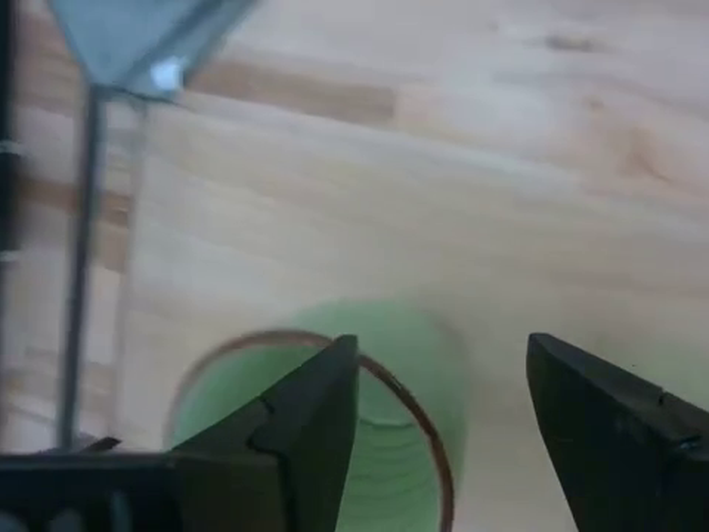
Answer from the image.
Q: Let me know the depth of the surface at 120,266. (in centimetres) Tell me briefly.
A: Seen from the camera, the surface at 120,266 lies at a depth of 47.1 cm.
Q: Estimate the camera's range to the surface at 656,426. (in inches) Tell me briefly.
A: The distance between the lens and the surface at 656,426 is 2.3 in.
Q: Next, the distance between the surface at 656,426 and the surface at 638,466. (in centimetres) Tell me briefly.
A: The estimated distance from the surface at 638,466 to the surface at 656,426 is 0.7 cm.
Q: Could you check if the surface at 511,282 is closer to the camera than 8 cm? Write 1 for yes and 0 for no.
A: 0
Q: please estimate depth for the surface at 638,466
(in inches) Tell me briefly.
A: Looking through the camera, the surface at 638,466 is about 2.4 in away.
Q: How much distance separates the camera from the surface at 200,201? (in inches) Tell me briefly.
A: The range from the camera to the surface at 200,201 is 10.1 in.
